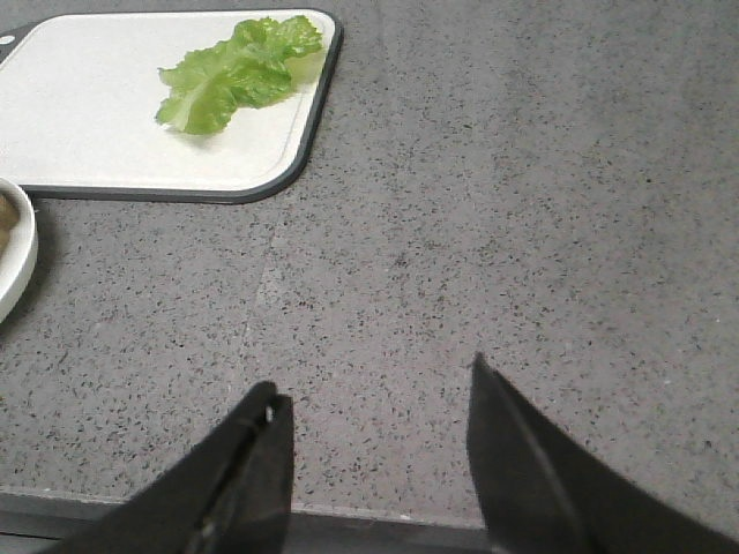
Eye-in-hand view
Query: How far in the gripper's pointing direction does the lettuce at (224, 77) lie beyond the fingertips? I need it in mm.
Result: 369 mm ahead.
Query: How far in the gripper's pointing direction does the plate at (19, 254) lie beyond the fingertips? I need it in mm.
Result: 240 mm ahead.
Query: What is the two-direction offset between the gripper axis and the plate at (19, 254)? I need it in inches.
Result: Move the gripper 8.8 in to the left and 2.0 in down.
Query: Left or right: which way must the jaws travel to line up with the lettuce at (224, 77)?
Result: left
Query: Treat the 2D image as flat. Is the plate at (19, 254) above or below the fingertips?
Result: The plate at (19, 254) appears above the fingertips in the 2D image.
